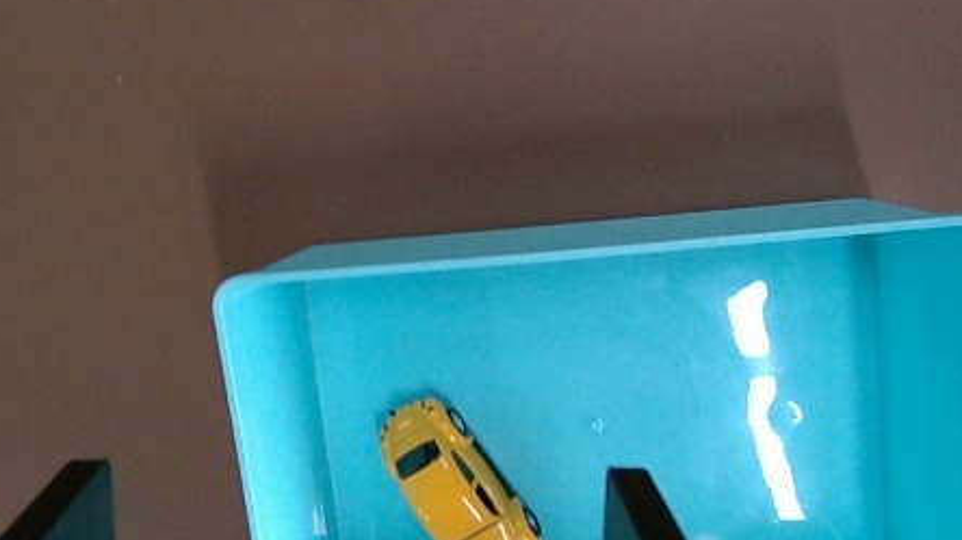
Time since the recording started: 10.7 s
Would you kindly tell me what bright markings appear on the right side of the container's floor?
White, glossy light reflections
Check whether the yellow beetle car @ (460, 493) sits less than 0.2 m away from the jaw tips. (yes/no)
No
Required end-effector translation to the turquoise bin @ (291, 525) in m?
0.052 left, 0.142 down, 0.239 forward
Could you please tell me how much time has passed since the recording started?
10.7 s
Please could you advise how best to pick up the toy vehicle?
Grip it gently across its sides
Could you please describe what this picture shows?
A yellow toy car sits inside a bright blue plastic bin on a plain brown surface, with dark gripper fingers at the bottom edge.
